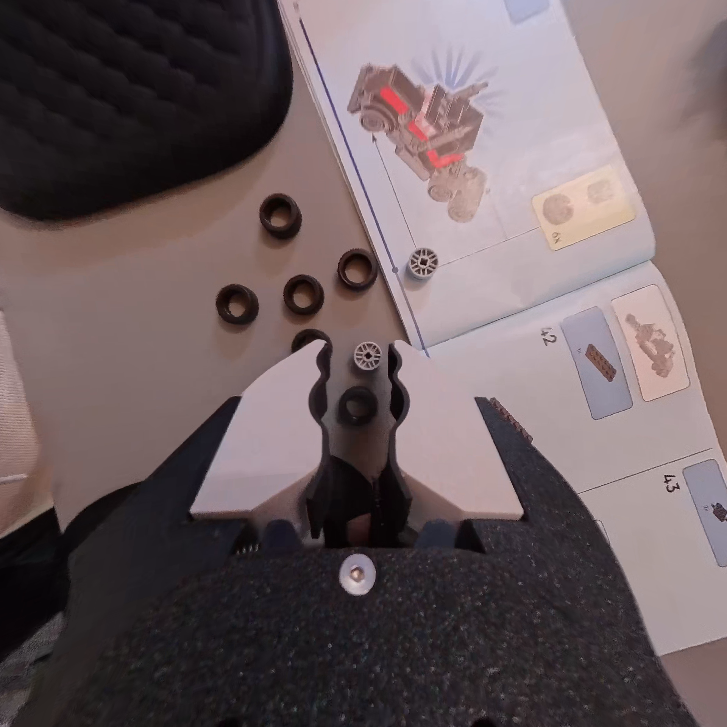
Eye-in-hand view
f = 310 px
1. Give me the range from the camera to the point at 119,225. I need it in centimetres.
Approximately 17.1 centimetres
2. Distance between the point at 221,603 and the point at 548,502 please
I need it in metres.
Approximately 0.065 metres
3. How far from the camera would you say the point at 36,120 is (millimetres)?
Approximately 150 millimetres
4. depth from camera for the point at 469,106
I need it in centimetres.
Approximately 15.5 centimetres
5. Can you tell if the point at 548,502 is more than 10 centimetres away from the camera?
No
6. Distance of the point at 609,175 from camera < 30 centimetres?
Yes
